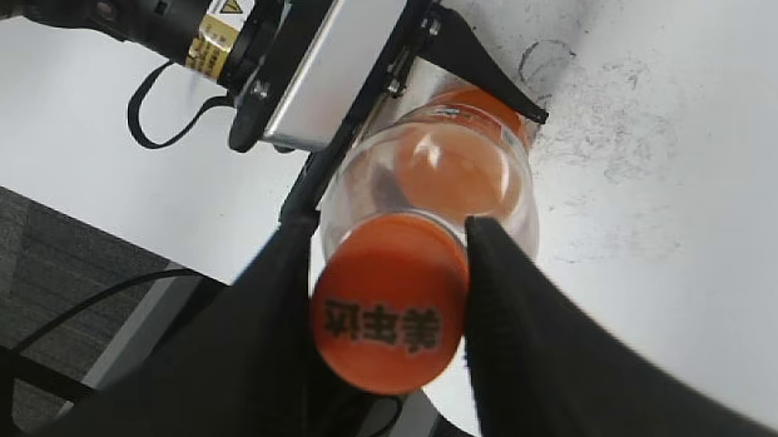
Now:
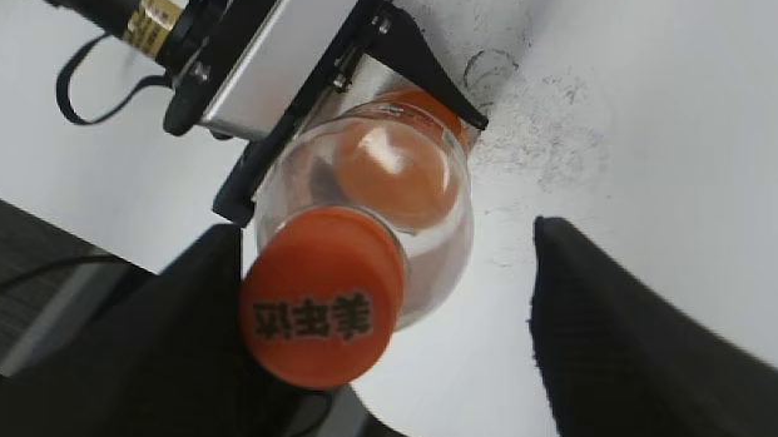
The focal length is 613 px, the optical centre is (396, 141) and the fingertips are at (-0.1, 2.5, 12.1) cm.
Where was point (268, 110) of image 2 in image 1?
[327, 121]
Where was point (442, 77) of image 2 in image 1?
[497, 73]
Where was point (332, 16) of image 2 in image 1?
[382, 24]
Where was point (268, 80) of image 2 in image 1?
[325, 92]
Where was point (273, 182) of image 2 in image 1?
[336, 191]
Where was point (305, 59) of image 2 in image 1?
[358, 68]
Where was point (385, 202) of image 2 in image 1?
[447, 205]
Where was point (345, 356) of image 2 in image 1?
[410, 367]
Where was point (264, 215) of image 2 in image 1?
[329, 225]
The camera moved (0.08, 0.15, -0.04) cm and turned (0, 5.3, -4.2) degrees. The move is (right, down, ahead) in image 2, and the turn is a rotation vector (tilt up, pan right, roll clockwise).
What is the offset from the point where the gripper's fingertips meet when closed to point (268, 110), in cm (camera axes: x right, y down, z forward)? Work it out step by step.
Match in image 1: (327, 121)
Lens distortion: small
Corrected for the turn = (327, 121) rotated by (0, -5.3, 4.2) degrees = (271, 114)
Shift in y = 114 - 110 = 4 px, too small to triangulate
Depth ≈ 20.0 cm
Right of the camera = (x - centre x) * depth / focal length = (268 - 396) * 20.0 / 613 = -4.2 cm
Down from the camera = (y - centre y) * depth / focal length = (110 - 141) * 20.0 / 613 = -1.0 cm
Offset = (right, down, depth) - fingertips = (-4.2, -1.0, 20.0) - (-0.1, 2.5, 12.1) = (-4.1, -3.5, 7.9) cm
Between the fingers? no
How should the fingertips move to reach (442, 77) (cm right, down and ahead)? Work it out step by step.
Match in image 1: (497, 73)
Lens distortion: small
Corrected for the turn = (497, 73) rotated by (0, -5.3, 4.2) degrees = (444, 79)
Shift in x = 444 - 442 = 2 px, too small to triangulate
Depth ≈ 28.5 cm
Right of the camera = (x - centre x) * depth / focal length = (442 - 396) * 28.5 / 613 = 2.1 cm
Down from the camera = (y - centre y) * depth / focal length = (77 - 141) * 28.5 / 613 = -3.0 cm
Offset = (right, down, depth) - fingertips = (2.1, -3.0, 28.5) - (-0.1, 2.5, 12.1) = (2.2, -5.5, 16.4) cm
Between the fingers? no
